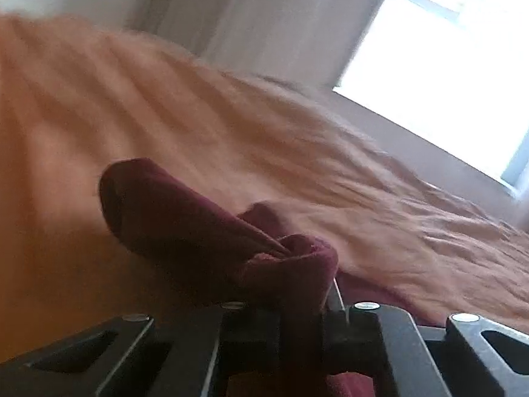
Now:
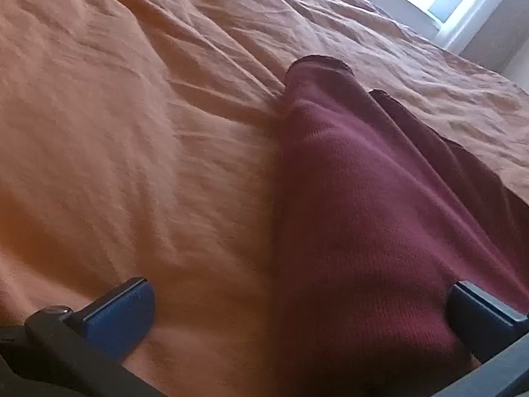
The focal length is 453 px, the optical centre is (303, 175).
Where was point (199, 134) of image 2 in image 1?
out of view
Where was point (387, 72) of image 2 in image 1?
[502, 290]
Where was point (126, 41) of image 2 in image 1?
hidden
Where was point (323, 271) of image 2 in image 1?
out of view
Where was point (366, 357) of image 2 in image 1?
out of view
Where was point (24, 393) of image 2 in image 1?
on the gripper
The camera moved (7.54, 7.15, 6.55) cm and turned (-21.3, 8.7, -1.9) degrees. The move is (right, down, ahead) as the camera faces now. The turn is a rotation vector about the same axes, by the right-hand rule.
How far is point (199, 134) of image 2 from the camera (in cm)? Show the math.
In image 1: out of view, so can't triangulate
Depth by eye ≈ 22.4 cm
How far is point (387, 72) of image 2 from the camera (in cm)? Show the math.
In image 1: (502, 290)
Lens distortion: too large to triangulate
Depth by eye ≈ 54.6 cm
